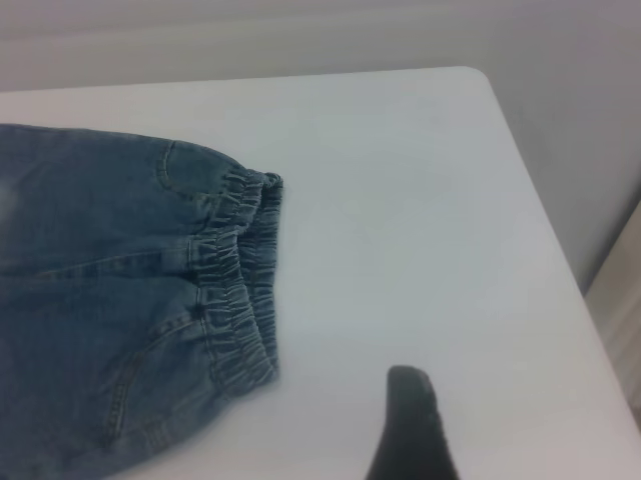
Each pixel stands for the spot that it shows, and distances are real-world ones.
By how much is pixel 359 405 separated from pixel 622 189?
686 mm

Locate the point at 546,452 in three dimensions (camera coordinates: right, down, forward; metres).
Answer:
(0.162, 0.145, 0.431)

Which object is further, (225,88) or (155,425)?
(225,88)

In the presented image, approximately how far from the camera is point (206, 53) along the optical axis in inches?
30.11

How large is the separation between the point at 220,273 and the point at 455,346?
0.680ft

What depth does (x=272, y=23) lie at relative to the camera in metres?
0.737

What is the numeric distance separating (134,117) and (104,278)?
0.742 feet

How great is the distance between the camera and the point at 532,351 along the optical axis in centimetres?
48.3

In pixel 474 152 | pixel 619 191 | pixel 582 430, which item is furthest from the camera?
pixel 619 191

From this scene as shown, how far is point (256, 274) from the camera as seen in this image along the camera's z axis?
0.535m

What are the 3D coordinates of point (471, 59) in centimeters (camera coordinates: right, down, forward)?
(19.7, -23.6, 77.5)

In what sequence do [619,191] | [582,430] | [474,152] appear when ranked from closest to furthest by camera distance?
[582,430] → [474,152] → [619,191]

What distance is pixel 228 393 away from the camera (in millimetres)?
464

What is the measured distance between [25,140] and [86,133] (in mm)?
64

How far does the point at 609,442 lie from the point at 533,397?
2.26 inches

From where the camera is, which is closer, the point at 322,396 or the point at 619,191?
the point at 322,396

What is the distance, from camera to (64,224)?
1.890 feet

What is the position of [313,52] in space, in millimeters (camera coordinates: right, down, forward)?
(-2, -243, 767)

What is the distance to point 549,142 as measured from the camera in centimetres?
87.6

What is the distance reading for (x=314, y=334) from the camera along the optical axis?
498 mm

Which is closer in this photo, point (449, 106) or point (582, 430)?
point (582, 430)

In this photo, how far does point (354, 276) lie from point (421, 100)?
0.263 metres

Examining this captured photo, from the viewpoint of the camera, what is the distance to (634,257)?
0.958m
